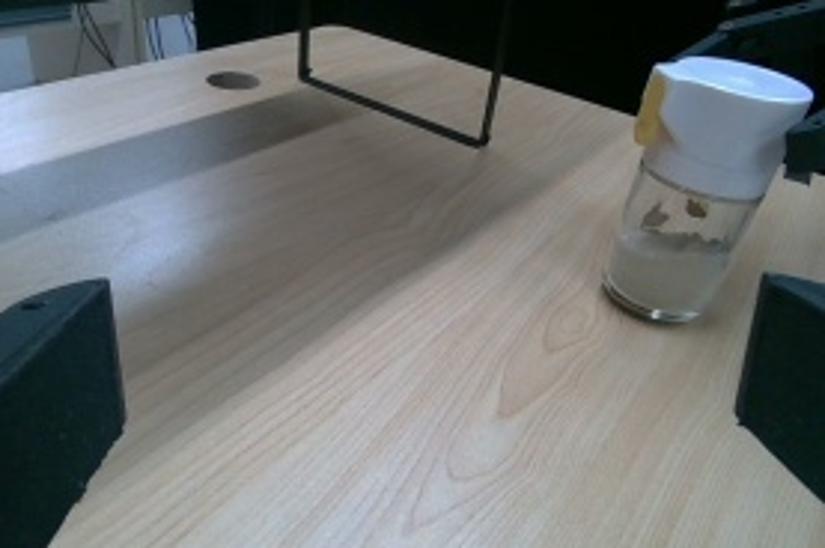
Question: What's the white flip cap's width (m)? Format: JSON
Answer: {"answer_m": 0.080}

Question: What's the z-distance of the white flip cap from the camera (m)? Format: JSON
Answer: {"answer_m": 0.379}

